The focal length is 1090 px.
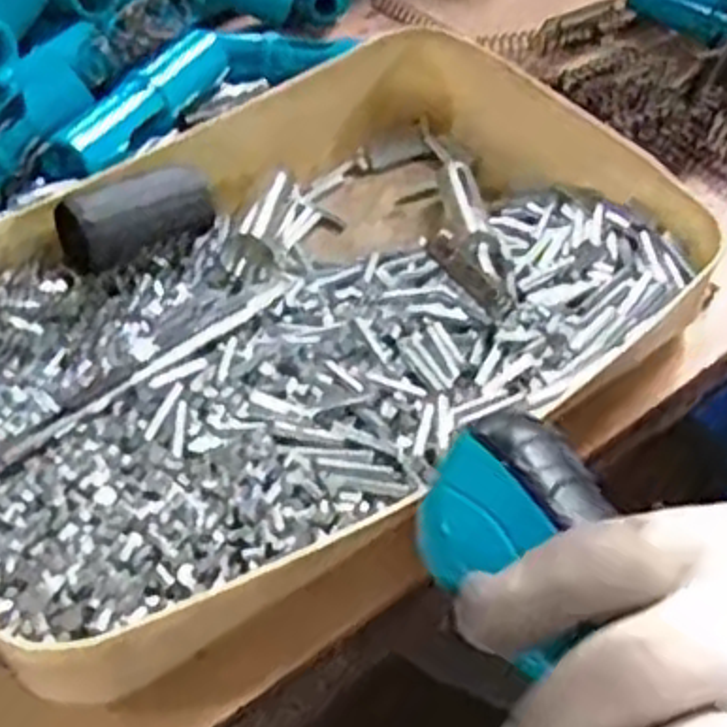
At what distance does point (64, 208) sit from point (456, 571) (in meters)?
0.291

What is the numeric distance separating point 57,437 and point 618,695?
0.859ft

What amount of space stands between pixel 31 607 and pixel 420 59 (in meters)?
0.341

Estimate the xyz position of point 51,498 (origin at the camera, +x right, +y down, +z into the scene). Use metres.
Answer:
(-0.106, 0.046, 0.380)

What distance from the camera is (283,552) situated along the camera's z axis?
36.2cm

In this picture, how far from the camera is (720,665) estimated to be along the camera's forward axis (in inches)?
7.70

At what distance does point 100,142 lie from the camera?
1.712 ft

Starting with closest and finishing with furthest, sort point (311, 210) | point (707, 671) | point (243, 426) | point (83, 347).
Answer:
point (707, 671)
point (243, 426)
point (83, 347)
point (311, 210)

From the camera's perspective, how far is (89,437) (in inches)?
16.03

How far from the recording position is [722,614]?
0.201m

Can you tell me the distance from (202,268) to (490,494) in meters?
0.289

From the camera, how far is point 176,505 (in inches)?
14.83

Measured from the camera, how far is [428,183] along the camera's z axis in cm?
54.5

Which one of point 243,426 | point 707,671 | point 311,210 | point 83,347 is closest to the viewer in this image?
point 707,671

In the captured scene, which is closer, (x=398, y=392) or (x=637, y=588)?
(x=637, y=588)

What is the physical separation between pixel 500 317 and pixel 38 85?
25.6 centimetres

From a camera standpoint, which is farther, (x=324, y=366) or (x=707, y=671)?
(x=324, y=366)

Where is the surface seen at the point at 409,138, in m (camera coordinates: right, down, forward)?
(0.024, -0.116, 0.569)

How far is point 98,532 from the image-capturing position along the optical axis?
1.206 ft

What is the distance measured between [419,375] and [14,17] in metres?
0.302

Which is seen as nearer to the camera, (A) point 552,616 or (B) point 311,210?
(A) point 552,616

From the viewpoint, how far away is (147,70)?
561 millimetres

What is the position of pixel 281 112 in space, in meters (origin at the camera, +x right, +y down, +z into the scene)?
(-0.040, -0.125, 0.553)
